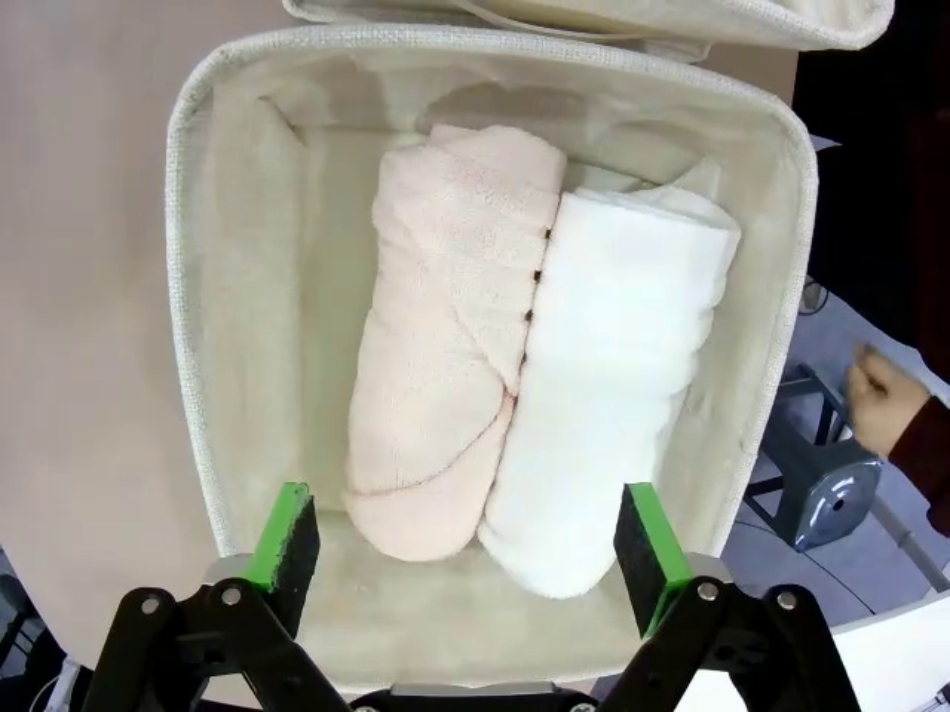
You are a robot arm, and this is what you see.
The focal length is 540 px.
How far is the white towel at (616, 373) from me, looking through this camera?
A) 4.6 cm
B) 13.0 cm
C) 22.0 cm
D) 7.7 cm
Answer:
C
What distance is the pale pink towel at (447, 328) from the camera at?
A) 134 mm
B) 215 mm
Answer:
B
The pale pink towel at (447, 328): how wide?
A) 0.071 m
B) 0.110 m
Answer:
A
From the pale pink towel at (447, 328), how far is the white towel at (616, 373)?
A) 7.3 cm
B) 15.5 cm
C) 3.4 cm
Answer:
A
